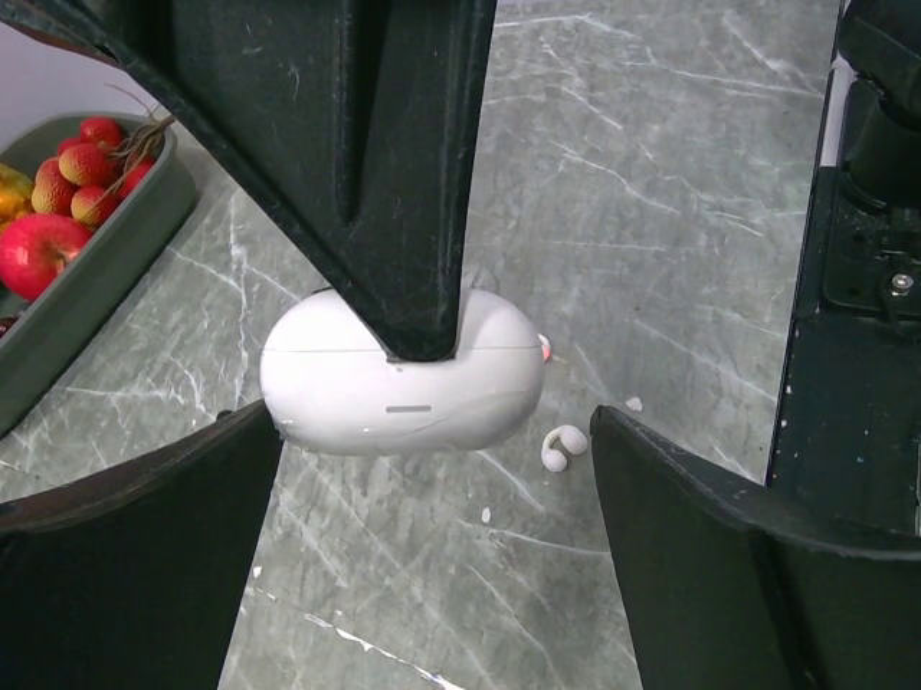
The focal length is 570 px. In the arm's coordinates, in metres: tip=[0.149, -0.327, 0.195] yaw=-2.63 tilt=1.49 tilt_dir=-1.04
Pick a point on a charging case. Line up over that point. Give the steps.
Charging case: at (340, 398)
Where the gripper would land: (436, 415)
Offset right in the picture ≈ -0.013 m
Offset up in the picture ≈ -0.010 m (as if seen from straight overhead; perspective puts the point's pixel above the landing spot)
Picture right, in the arm's axes = (cos(yaw), sin(yaw)) = (cos(-2.63), sin(-2.63)) = (-0.872, -0.490)
Picture up, in the arm's axes = (-sin(yaw), cos(yaw)) = (0.490, -0.872)
Move = offset right * picture right + offset up * picture up = -0.013 * (-0.872, -0.490) + (-0.010) * (0.490, -0.872) = (0.006, 0.015) m
Goal = tip + move = (0.149, -0.327) + (0.006, 0.015) = (0.155, -0.312) m
Distance to move = sqrt(0.006^2 + 0.015^2) = 0.016 m
Already lined up (within 0.02 m)? 0.016 < 0.02, so yes
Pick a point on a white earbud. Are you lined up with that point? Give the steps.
White earbud: at (567, 437)
Where the gripper would land: (436, 415)
Offset right in the picture ≈ 0.023 m
Offset up in the picture ≈ 0.068 m (as if seen from straight overhead; perspective puts the point's pixel below the landing spot)
Picture right, in the arm's axes = (cos(yaw), sin(yaw)) = (cos(-2.63), sin(-2.63)) = (-0.872, -0.490)
Picture up, in the arm's axes = (-sin(yaw), cos(yaw)) = (0.490, -0.872)
Move = offset right * picture right + offset up * picture up = 0.023 * (-0.872, -0.490) + 0.068 * (0.490, -0.872) = (0.013, -0.071) m
Goal = tip + move = (0.149, -0.327) + (0.013, -0.071) = (0.162, -0.398) m
Distance to move = sqrt(0.013^2 + (-0.071)^2) = 0.072 m
Lined up (within 0.02 m)? 0.072 >= 0.02, so no
